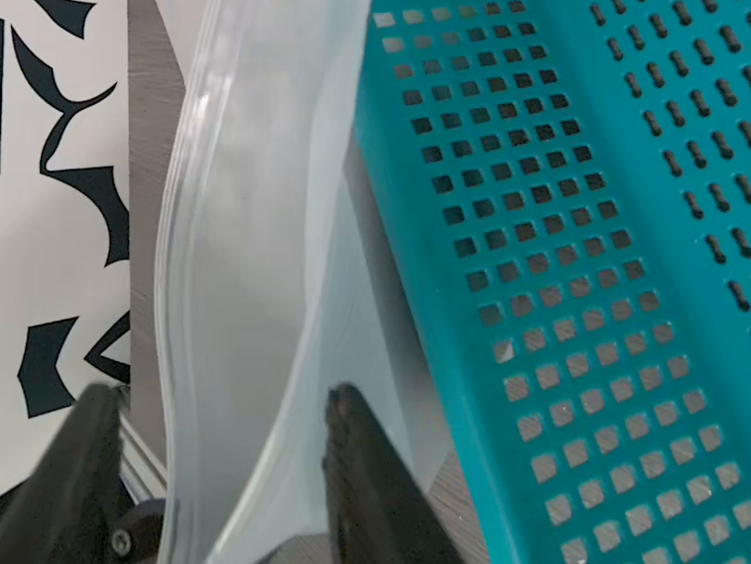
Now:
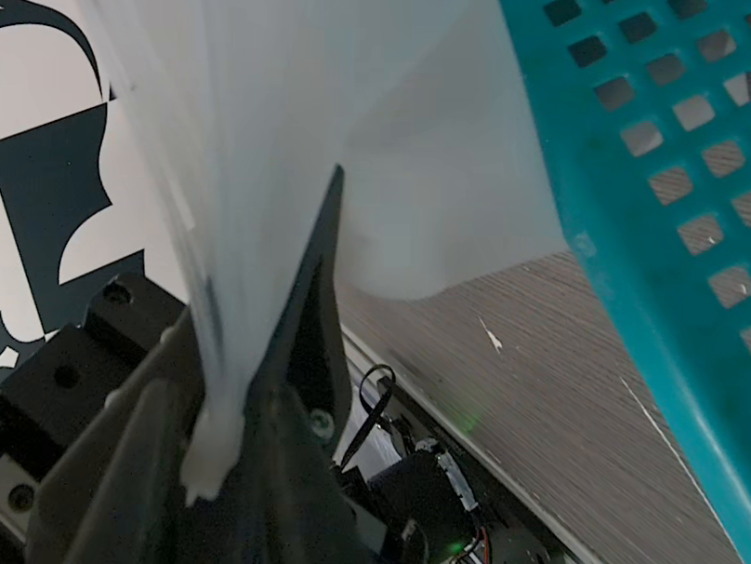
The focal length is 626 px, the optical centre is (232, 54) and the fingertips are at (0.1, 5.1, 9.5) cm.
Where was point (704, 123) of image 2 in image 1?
[539, 348]
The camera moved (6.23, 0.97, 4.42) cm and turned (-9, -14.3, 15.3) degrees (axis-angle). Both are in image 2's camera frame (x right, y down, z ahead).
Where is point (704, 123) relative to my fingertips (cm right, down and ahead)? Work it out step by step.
In image 1: (539, 348)
Lens distortion: small
Corrected for the turn = (539, 348) rotated by (9, 14.3, -15.3) degrees = (807, 156)
Shift in x = 807 - 704 = 103 px
Pixels from centre = 807 - 232 = 575 px
Depth = (focal length * move right - pixels from centre * move ahead) / shift = (626 * 6.23 - 575 * 4.42) / 103 = (3899.98 - 2541.5) / 103 = 1358.48 / 103 = 13.2 cm
Right of the camera = (x - centre x) * depth / focal length = (704 - 232) * 13.2 / 626 = 10.0 cm
Down from the camera = (y - centre y) * depth / focal length = (123 - 54) * 13.2 / 626 = 1.5 cm
Offset = (right, down, depth) - fingertips = (10.0, 1.5, 13.2) - (0.1, 5.1, 9.5) = (9.9, -3.6, 3.7) cm
Between the fingers? no
